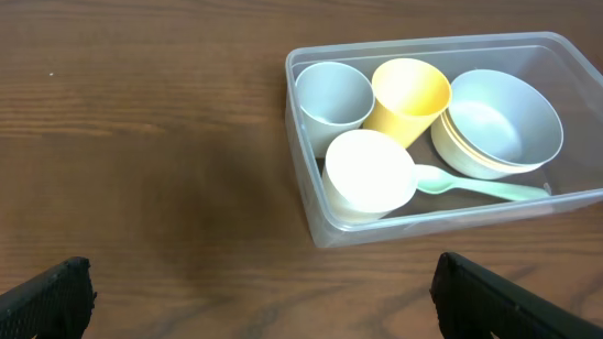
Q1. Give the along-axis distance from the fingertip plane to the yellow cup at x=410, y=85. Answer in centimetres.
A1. About 29.2 centimetres, forward only.

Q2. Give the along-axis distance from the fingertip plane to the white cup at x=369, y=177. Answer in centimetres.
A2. About 18.1 centimetres, forward only.

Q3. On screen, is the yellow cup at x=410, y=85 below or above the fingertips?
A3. The yellow cup at x=410, y=85 appears above the fingertips in the 2D image.

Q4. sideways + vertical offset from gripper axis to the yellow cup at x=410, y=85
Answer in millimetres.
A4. It's 162 millimetres right and 34 millimetres down in the gripper's frame.

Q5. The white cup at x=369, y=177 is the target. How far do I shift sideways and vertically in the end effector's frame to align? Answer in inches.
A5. In the end effector's frame, pointing the fingers straight at the white cup at x=369, y=177 calls for a shift of 3.7 inches right and 3.1 inches down.

